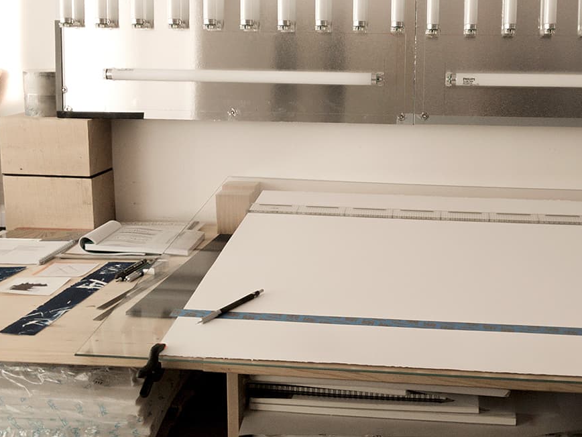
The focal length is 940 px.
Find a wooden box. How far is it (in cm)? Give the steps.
Pixel: (56, 172)
Endpoints: (0, 120), (112, 219)
Size in pixels = √((112 − 0)² + (219 − 120)²) = 149 px
True size ≈ 30.0 cm
Depth = focal length × true size / size in pixels = 940 × 30.0 / 149 = 189.3 cm
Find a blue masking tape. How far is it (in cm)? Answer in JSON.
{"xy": [525, 330], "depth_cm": 129.0}
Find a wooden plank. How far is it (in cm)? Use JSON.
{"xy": [235, 433], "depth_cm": 128.3}
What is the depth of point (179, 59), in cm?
186.4
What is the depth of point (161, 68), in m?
1.87
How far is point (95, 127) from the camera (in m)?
1.89
